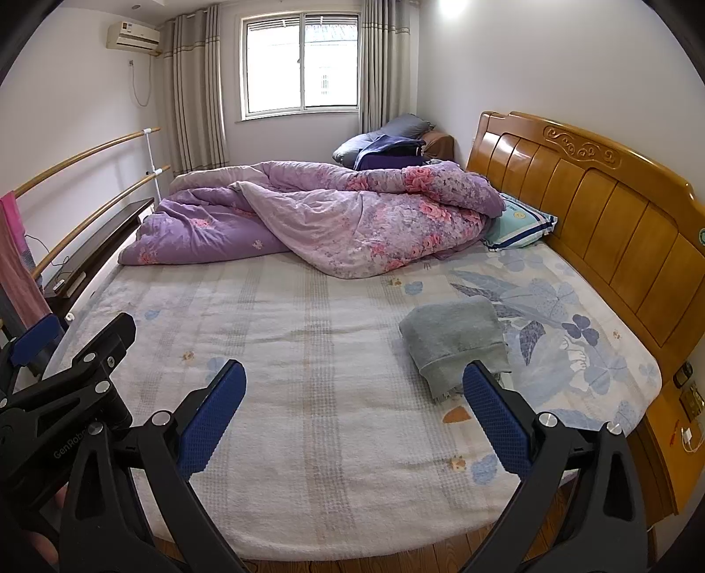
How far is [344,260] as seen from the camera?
0.852 metres

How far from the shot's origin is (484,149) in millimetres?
1503

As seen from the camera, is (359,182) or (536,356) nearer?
(536,356)

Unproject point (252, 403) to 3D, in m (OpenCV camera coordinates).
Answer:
(-0.201, 0.243, 0.495)

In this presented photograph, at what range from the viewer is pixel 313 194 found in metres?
1.026

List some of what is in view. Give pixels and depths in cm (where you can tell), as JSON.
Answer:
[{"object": "headboard", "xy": [608, 212]}, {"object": "bed", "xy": [317, 397], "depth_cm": 51.6}]

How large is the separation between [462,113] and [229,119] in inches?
103.06

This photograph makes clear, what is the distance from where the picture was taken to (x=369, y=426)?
463 millimetres

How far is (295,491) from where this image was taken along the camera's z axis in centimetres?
35.5

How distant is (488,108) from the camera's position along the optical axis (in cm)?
150.4

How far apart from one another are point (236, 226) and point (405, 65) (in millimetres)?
3126

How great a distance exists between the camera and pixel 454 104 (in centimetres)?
196.1

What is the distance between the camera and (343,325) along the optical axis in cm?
68.3

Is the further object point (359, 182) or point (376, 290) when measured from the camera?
point (359, 182)

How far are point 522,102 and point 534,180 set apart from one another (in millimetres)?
587

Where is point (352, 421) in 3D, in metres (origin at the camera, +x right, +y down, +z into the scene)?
(0.004, 0.260, 0.474)

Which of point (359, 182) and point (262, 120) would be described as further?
point (262, 120)

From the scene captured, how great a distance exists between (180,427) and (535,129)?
1.682 metres
